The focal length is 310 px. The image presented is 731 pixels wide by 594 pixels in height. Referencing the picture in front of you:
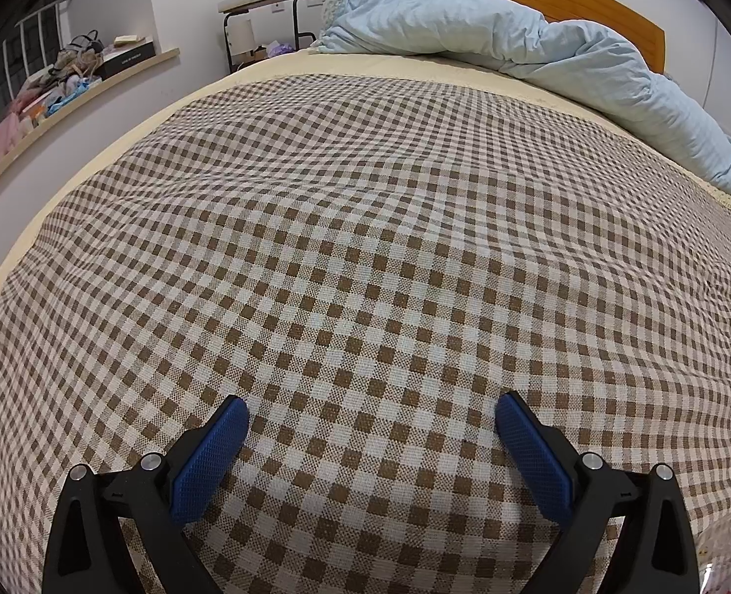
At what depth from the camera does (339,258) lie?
136mm

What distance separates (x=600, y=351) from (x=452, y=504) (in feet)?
0.31

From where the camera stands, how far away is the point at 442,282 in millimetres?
126

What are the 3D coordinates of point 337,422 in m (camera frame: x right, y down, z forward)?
(-0.010, 0.043, 0.099)

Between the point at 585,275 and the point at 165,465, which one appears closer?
the point at 165,465

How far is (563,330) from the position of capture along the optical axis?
114 millimetres

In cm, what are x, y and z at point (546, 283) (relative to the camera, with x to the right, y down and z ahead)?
(8.4, -0.7, 12.4)

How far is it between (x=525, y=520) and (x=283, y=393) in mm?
99

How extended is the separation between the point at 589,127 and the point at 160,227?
0.54m

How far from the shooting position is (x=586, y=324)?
4.54 inches

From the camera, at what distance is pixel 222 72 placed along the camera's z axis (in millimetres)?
1113

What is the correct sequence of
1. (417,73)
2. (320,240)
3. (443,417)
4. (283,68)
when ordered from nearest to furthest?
1. (443,417)
2. (320,240)
3. (417,73)
4. (283,68)

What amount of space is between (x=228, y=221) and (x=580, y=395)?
0.19 meters

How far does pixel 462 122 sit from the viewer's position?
0.849 feet

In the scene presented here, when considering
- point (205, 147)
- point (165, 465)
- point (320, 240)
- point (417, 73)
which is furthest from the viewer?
point (417, 73)

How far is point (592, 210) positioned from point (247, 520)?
24.7 centimetres

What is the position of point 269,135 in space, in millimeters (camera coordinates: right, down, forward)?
(-83, -141, 230)

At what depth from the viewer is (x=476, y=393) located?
102 millimetres

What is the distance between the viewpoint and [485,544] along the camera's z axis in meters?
0.07

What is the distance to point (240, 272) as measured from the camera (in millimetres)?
139

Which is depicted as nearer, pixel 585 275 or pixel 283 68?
pixel 585 275

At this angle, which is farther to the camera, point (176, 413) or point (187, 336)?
point (187, 336)

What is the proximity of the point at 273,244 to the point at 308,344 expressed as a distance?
0.06 metres
